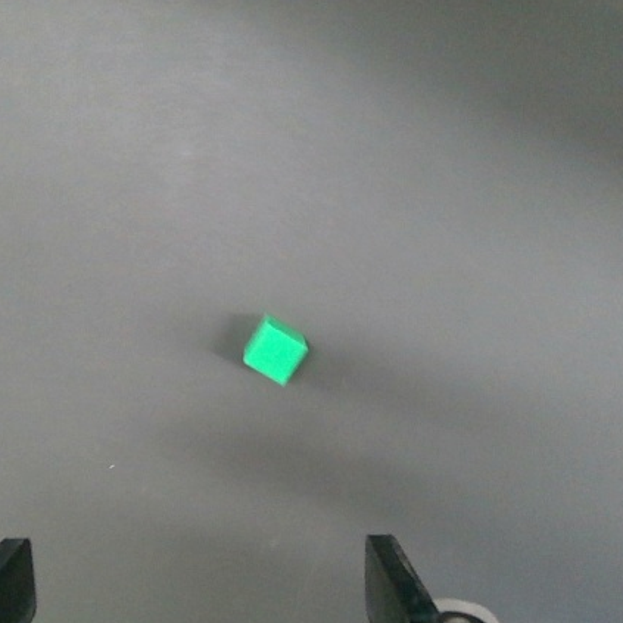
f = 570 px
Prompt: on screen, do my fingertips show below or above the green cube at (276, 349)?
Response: below

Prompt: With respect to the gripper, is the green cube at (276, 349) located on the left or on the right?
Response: right

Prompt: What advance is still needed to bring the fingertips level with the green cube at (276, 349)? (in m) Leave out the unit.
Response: 0.285

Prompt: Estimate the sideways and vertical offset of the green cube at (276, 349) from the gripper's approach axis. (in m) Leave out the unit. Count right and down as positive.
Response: 0.040, -0.044

